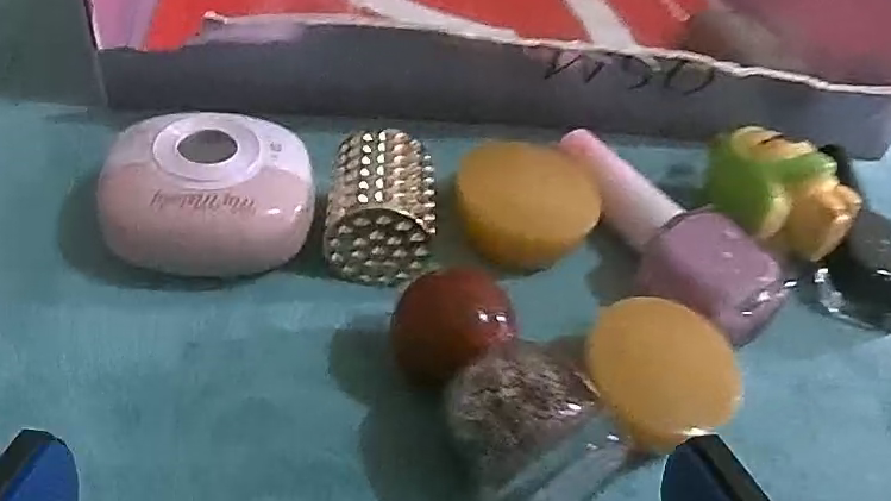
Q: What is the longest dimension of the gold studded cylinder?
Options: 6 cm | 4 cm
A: 4 cm
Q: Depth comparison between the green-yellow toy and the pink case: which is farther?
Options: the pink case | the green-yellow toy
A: the green-yellow toy
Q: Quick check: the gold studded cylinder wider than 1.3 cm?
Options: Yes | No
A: Yes
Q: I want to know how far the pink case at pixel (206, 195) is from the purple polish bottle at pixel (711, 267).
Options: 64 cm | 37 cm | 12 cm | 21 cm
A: 12 cm
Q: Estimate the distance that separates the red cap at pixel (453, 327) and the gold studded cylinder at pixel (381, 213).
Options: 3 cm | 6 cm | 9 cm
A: 3 cm
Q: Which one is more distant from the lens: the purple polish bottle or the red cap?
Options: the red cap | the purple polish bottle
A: the purple polish bottle
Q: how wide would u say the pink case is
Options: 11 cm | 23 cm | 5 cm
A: 5 cm
